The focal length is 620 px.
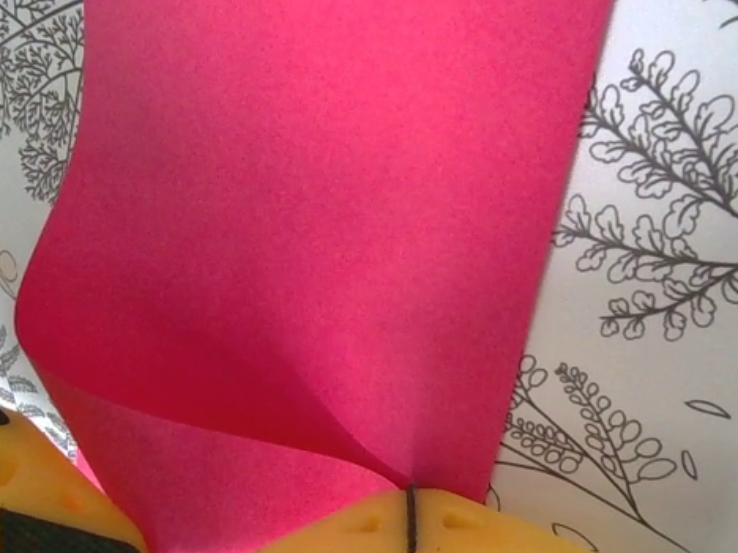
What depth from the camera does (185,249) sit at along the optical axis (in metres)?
0.104

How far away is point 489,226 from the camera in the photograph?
8.1 centimetres

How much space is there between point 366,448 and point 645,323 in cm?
4.5

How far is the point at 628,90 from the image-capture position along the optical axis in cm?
7.1

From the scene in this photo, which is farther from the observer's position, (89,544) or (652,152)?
(89,544)

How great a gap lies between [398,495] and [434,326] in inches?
0.97

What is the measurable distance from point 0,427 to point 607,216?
0.338ft

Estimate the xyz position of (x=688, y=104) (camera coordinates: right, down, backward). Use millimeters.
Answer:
(36, -20, -68)

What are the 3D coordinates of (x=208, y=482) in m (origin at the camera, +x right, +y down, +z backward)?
(-0.028, 0.036, -0.107)

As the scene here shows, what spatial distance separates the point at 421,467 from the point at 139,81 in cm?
7.7

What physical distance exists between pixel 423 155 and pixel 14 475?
0.260 ft

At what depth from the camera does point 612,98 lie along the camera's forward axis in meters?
0.072

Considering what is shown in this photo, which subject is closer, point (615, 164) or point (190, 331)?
point (615, 164)

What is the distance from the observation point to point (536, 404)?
8.4 cm

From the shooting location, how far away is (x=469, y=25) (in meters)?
0.077

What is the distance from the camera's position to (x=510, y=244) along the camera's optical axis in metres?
0.080

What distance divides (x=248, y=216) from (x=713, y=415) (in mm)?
70

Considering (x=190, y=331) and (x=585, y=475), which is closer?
(x=585, y=475)

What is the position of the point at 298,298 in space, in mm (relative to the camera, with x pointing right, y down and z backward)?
(-11, 3, -95)

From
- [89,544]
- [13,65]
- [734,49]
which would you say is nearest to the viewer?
[734,49]

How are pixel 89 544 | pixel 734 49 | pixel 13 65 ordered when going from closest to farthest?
pixel 734 49 < pixel 89 544 < pixel 13 65

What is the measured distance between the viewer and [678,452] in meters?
0.075

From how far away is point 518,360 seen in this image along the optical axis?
8.4 centimetres
